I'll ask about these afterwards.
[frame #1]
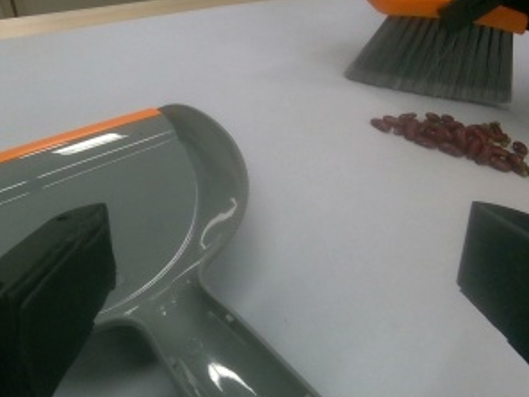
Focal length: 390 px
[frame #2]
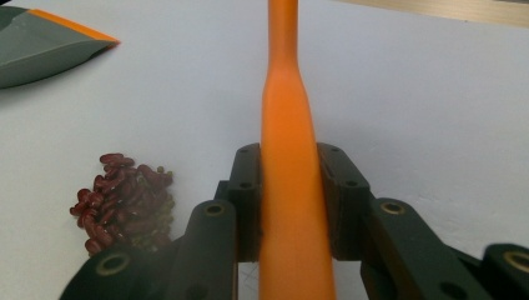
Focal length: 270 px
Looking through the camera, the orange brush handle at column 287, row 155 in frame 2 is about 9.3 cm away.
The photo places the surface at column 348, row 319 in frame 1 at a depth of 17.4 cm.
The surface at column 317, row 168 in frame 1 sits 25.0 cm from the camera.
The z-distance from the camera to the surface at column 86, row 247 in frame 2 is 15.3 cm.
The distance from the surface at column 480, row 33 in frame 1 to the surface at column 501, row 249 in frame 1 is 31.0 cm.
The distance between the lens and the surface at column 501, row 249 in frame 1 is 8.3 cm.
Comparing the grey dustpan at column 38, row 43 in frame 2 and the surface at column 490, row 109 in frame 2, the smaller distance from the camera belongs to the surface at column 490, row 109 in frame 2.
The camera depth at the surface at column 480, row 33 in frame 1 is 32.4 cm.
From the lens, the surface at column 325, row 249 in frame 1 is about 20.1 cm away.
